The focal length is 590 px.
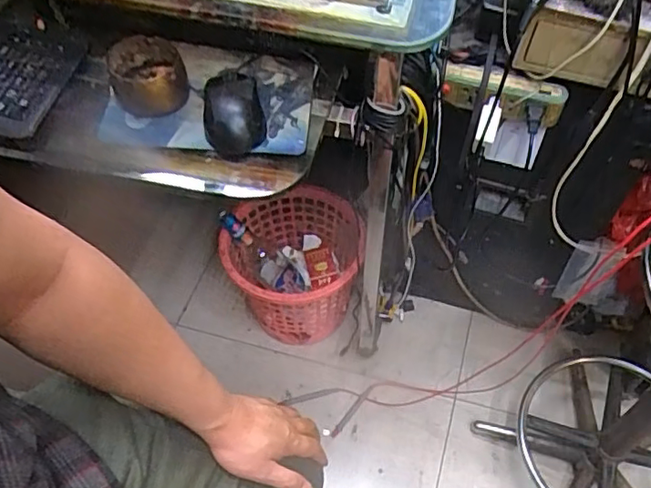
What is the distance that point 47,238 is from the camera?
0.442 meters

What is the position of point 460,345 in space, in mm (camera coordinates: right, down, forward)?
(297, 223, 1246)

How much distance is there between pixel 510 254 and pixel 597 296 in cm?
30.0

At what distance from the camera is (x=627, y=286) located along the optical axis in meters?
1.160

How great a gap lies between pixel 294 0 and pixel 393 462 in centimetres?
84.6

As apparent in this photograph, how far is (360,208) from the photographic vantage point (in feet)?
3.875

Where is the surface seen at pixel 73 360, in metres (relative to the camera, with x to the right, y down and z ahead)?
(-0.202, 0.096, 0.495)

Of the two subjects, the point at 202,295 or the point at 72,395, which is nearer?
the point at 72,395

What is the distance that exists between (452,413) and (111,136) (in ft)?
2.639

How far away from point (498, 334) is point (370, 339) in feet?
0.970

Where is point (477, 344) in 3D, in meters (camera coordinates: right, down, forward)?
(0.335, 0.222, 1.249)

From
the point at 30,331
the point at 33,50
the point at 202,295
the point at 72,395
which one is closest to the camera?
the point at 30,331

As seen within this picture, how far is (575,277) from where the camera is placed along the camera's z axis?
96.2 centimetres

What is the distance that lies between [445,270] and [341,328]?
0.843 ft

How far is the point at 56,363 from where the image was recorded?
1.638ft

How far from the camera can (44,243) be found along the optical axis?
43.8 centimetres

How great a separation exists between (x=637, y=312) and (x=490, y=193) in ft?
1.650

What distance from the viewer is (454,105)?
0.801 metres

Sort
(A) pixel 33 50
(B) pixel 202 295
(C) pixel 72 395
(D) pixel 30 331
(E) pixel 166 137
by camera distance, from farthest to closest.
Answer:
(B) pixel 202 295
(A) pixel 33 50
(E) pixel 166 137
(C) pixel 72 395
(D) pixel 30 331

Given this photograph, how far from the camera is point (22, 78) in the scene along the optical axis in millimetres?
710

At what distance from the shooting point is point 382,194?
1140mm

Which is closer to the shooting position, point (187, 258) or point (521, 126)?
point (521, 126)

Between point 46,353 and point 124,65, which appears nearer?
point 46,353
